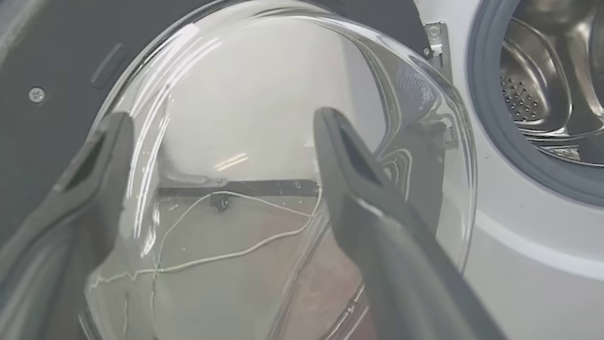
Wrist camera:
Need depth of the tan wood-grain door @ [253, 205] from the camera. I can't answer that: there isn't a tan wood-grain door in the photo.
Camera-to-door @ [24, 49] range? Approx. 0.21 m.
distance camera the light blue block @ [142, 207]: This image doesn't seem to have a light blue block in it.
At what distance from the camera does pixel [109, 45] appear? Approx. 0.23 m.
Please tell me the depth of pixel [572, 22] as seen from the camera. Approx. 0.79 m.
